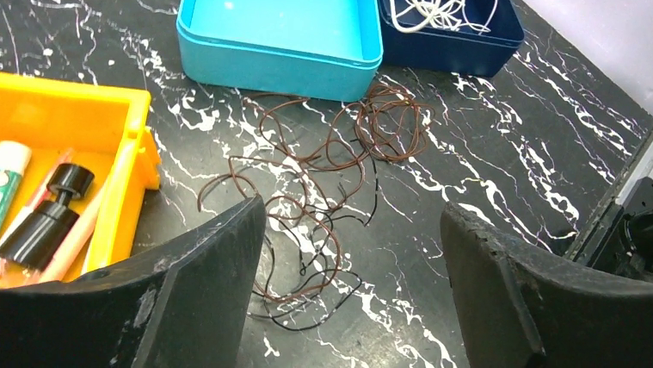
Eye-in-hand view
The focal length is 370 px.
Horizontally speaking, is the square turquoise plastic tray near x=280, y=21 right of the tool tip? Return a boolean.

False

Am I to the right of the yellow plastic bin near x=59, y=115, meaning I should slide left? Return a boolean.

True

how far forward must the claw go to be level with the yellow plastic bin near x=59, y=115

0.100 metres.

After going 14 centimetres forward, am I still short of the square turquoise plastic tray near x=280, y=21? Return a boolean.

True

